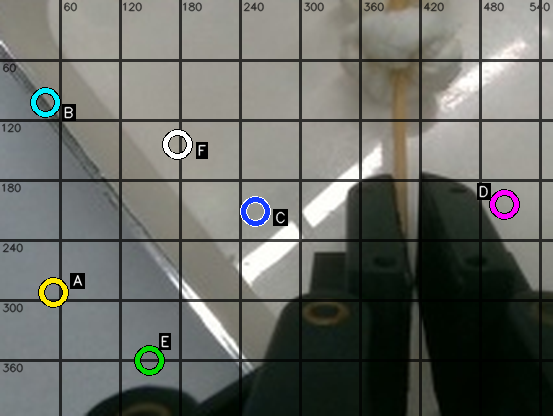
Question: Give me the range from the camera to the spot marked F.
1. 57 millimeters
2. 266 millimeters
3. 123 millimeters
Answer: 3

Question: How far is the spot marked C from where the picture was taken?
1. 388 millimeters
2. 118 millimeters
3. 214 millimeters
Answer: 2

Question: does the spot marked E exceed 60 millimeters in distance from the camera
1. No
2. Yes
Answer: 2

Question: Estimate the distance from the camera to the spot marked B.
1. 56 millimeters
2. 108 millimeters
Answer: 2

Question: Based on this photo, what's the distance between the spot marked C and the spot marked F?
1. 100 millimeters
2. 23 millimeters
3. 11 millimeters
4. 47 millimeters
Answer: 2

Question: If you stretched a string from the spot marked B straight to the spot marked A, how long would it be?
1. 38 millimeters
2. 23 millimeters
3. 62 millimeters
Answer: 1

